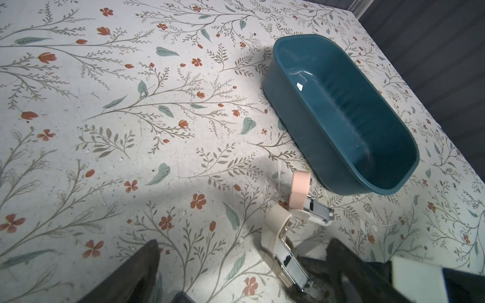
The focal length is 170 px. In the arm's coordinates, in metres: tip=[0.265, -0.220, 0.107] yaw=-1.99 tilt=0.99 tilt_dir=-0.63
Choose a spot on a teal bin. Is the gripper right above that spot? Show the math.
Teal bin: at (354, 140)
Going straight down, the gripper lands at: (212, 249)
Offset right in the picture ≈ 0.247 m
Offset up in the picture ≈ 0.164 m
Picture right, in the arm's axes = (cos(yaw), sin(yaw)) = (cos(-1.99), sin(-1.99)) = (-0.407, -0.913)
Picture up, in the arm's axes = (-sin(yaw), cos(yaw)) = (0.913, -0.407)
Move = offset right * picture right + offset up * picture up = 0.247 * (-0.407, -0.913) + 0.164 * (0.913, -0.407) = (0.049, -0.292) m
Target = tip + move = (0.265, -0.220) + (0.049, -0.292) = (0.314, -0.512) m
Length of the move = sqrt(0.049^2 + (-0.292)^2) = 0.296 m
Lined up (within 0.02 m)? 0.296 >= 0.02, so no
